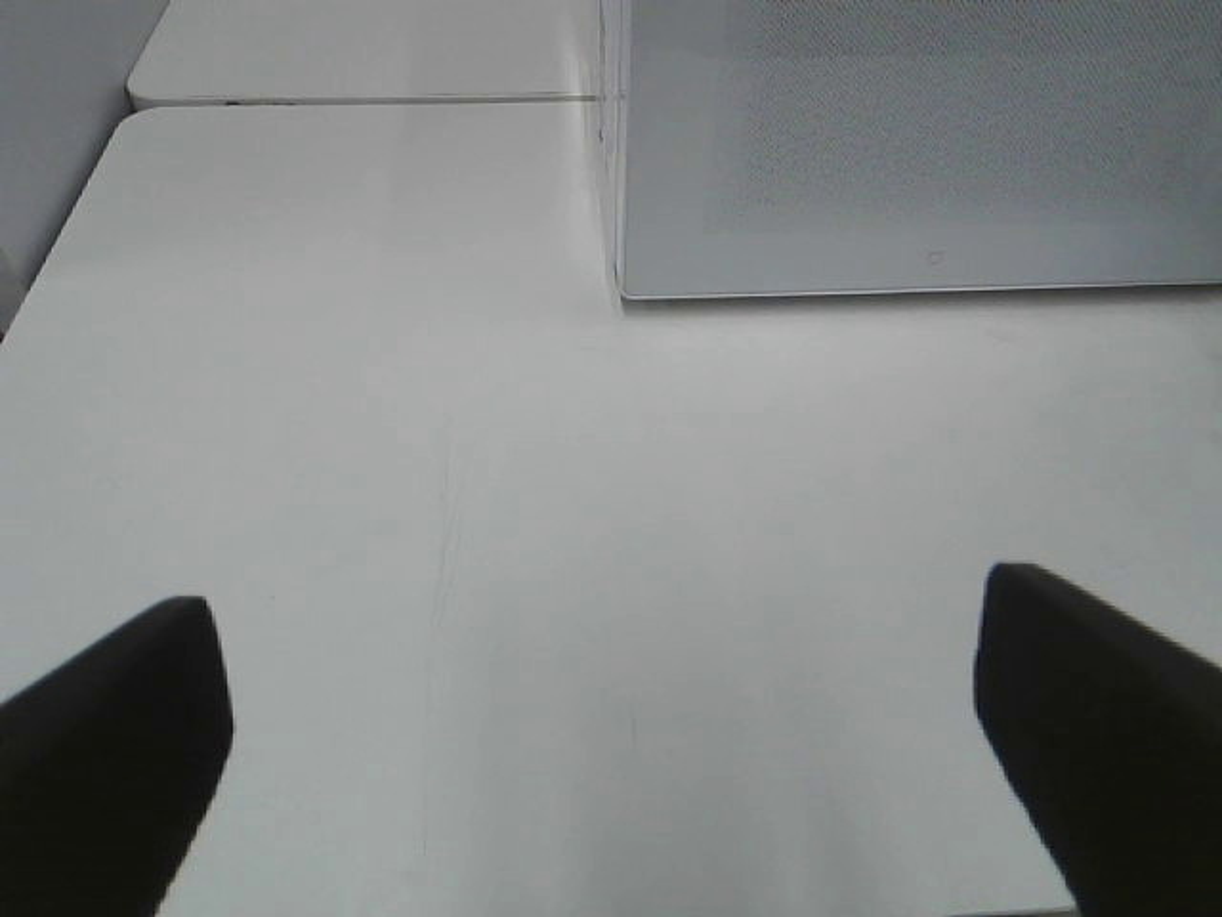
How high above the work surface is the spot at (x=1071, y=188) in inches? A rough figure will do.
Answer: It's 3 inches up.
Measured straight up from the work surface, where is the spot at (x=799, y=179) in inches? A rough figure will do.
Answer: Its height is 3 inches.
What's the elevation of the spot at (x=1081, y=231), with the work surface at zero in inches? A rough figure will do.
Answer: It's 2 inches up.
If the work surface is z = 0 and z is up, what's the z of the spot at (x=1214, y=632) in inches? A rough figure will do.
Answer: It's 0 inches up.
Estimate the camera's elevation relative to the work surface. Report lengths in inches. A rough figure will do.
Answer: The camera is at 15 inches.
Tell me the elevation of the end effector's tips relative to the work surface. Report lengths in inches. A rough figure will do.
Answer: I'd estimate 10 inches.
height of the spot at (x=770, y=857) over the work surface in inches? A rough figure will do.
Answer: It's 0 inches up.
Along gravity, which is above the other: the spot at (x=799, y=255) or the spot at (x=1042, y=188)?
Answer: It's the spot at (x=1042, y=188).
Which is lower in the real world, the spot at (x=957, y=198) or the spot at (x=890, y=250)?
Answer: It's the spot at (x=890, y=250).
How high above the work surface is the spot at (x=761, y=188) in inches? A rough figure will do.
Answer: It's 3 inches up.
